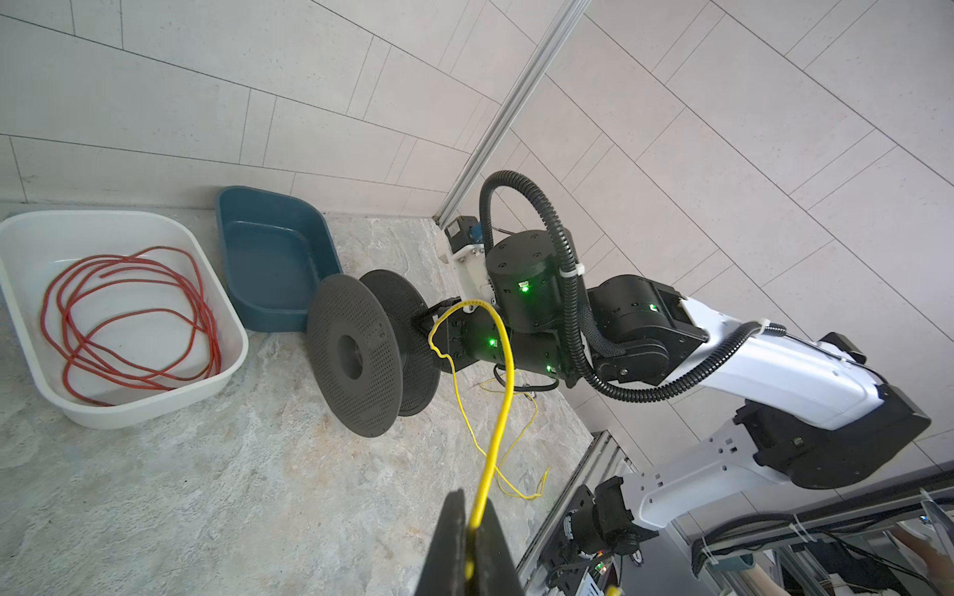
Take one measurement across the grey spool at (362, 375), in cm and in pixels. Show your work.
True span ≈ 19.3 cm
Opposite edges: (325, 278), (384, 432)
Span in the image = √((384 - 325)² + (432 - 278)²) = 165 px
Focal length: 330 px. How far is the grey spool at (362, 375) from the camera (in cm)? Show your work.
Depth = focal length · true span / span in the image = 330 · 19.3 / 165 = 38.6 cm
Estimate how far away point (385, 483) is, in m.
0.462
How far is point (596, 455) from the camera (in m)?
0.766
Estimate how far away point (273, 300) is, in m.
0.525
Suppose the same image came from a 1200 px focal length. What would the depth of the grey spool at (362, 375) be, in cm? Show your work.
Depth = focal length · true span / span in the image = 1200 · 19.3 / 165 = 140.4 cm
